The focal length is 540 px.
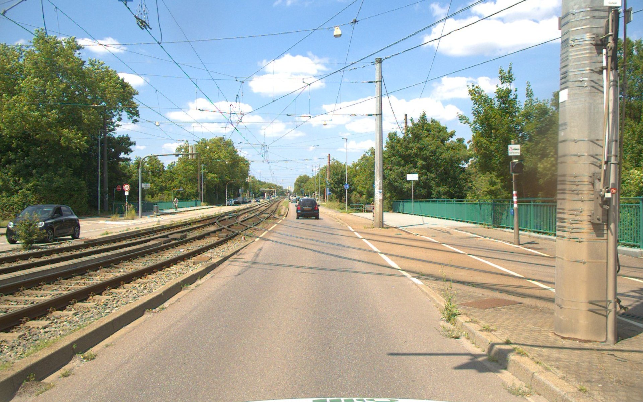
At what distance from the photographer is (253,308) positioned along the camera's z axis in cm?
760

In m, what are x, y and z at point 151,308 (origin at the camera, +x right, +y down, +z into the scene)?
(-2.37, 1.43, 7.32)

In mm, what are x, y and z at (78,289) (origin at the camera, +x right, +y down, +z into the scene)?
(-4487, 1581, 9783)

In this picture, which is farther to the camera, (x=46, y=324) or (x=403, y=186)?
(x=403, y=186)

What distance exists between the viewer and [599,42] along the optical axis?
5755mm

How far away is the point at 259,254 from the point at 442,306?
317 inches

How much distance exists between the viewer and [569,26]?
5.94 m

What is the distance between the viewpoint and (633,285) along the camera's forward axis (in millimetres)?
9848

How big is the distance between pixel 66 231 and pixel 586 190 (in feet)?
74.0

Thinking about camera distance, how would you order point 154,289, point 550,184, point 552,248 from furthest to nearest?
point 550,184, point 552,248, point 154,289

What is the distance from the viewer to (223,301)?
26.4ft

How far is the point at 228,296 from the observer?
8427 mm

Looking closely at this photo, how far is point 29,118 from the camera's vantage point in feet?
167

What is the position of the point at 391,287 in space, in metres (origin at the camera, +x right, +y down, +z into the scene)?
(1.15, 1.51, 9.59)

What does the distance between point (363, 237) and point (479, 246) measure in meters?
5.01

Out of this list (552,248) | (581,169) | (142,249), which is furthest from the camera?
(142,249)

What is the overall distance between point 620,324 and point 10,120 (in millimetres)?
54910

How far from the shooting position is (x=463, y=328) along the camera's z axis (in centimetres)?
629

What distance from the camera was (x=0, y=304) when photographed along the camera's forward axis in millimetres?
8128

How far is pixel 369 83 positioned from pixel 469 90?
5318 millimetres

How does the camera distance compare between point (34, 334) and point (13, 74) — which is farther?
point (13, 74)

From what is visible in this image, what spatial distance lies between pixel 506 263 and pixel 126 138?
59504 mm

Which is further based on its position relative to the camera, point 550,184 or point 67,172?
point 67,172
